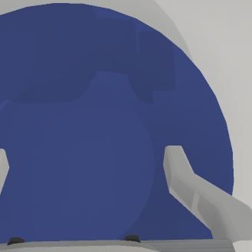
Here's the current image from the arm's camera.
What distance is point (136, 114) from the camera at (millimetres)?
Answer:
182 mm
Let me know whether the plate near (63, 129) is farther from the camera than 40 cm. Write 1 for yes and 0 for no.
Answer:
0
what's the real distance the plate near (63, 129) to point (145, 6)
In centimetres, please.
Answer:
9.1 cm
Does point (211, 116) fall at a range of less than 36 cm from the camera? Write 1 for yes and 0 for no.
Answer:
1
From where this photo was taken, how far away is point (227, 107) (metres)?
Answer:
0.191 m
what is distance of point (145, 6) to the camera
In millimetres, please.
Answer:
193 mm
